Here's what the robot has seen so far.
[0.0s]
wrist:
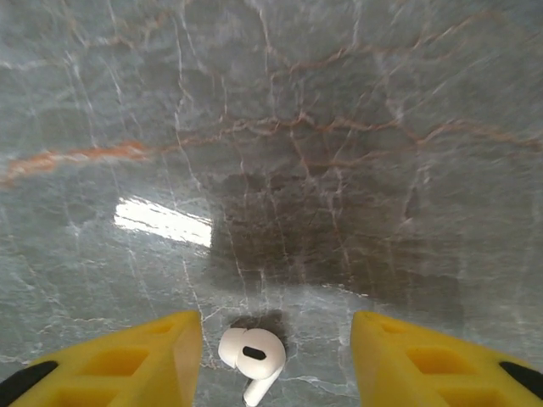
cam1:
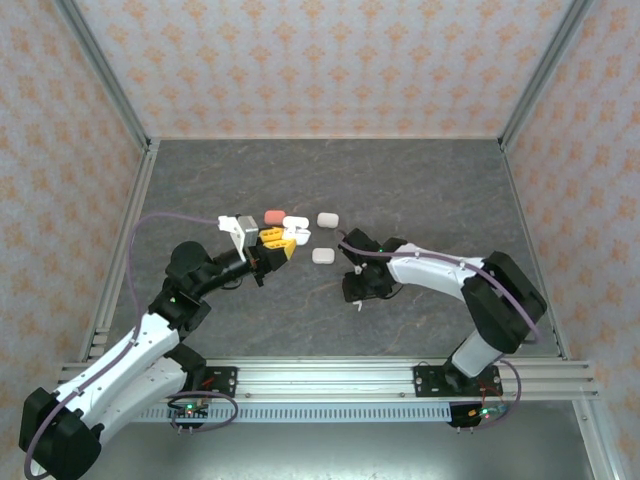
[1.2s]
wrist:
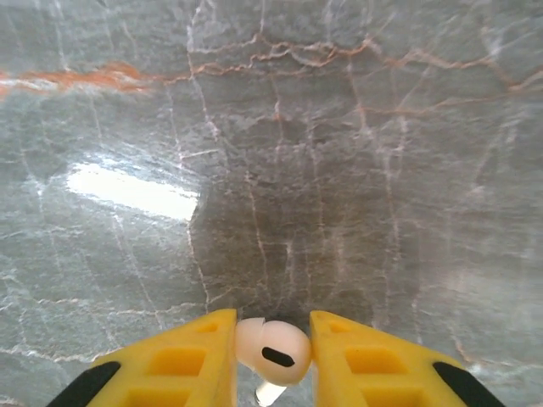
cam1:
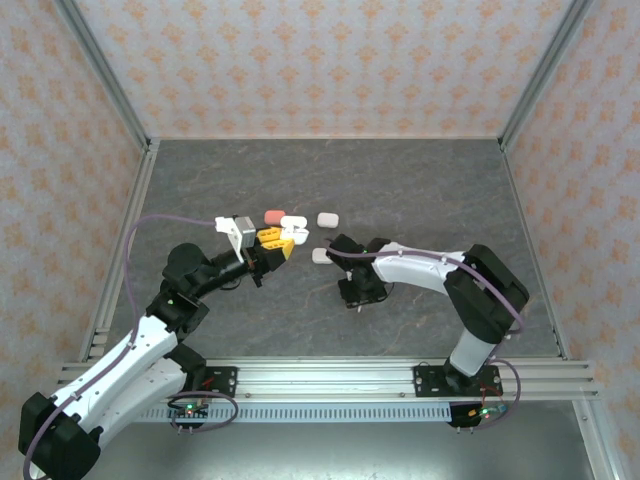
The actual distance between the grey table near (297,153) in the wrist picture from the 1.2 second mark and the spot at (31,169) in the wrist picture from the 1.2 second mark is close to sixty-seven millimetres.
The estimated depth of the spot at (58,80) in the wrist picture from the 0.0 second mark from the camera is one hundred one millimetres.
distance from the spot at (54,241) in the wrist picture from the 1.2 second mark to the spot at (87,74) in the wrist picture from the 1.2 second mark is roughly forty-seven millimetres
